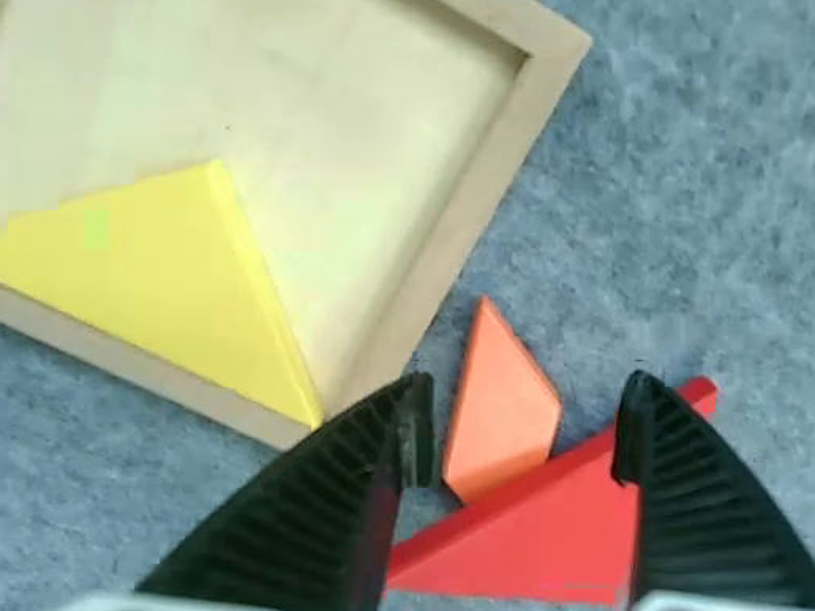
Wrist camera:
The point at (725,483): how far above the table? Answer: Roughly 0.08m
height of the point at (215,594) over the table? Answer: Roughly 0.10m
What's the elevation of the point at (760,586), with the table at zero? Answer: Roughly 0.09m
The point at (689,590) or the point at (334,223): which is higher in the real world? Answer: The point at (689,590)
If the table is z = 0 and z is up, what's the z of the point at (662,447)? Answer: Roughly 0.07m
